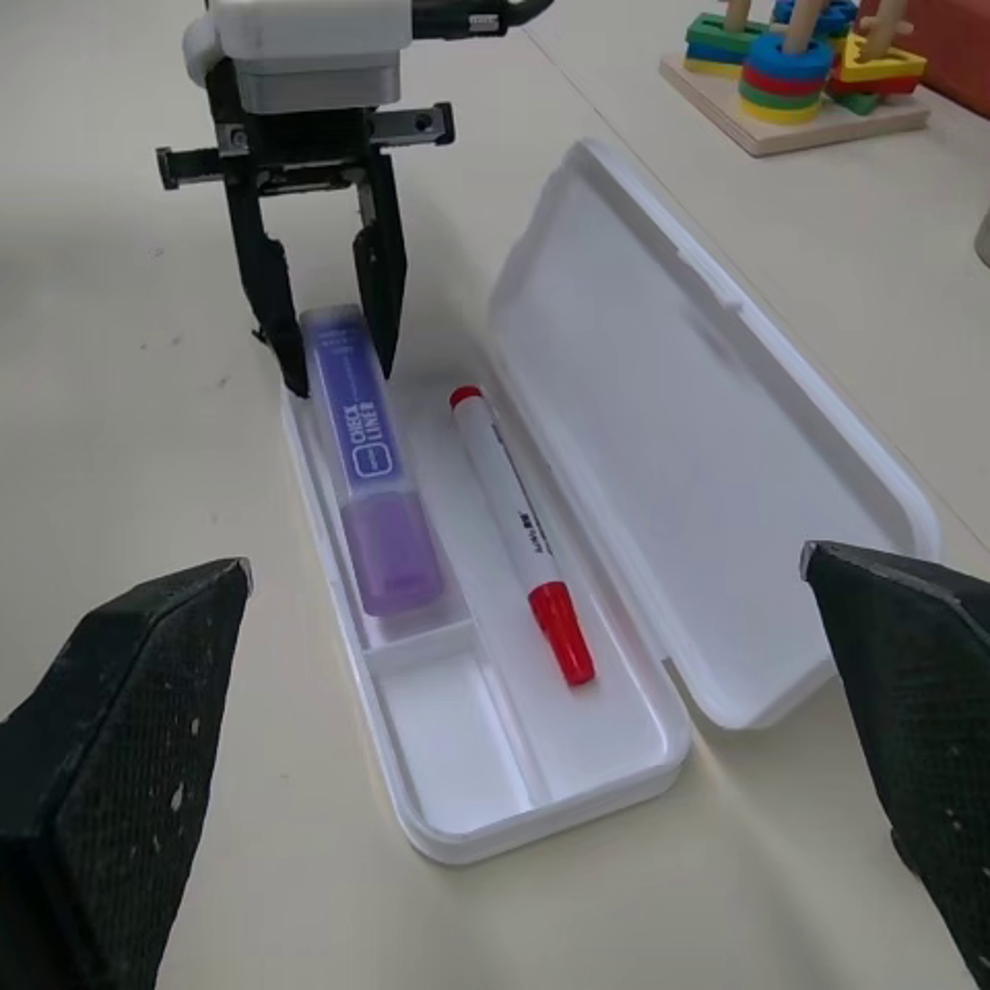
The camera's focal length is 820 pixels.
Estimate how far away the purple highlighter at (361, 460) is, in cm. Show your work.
Actual size ~ 2.4 cm
Edges: (330, 468), (398, 451)
Size in pixels = sqrt((398 - 330)**2 + (468 - 451)**2) = 70 px
Depth = focal length * actual size / size in pixels = 820 * 2.4 / 70 = 28.1 cm
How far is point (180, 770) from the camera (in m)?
0.080
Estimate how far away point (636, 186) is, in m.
0.265
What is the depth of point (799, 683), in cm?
21.0
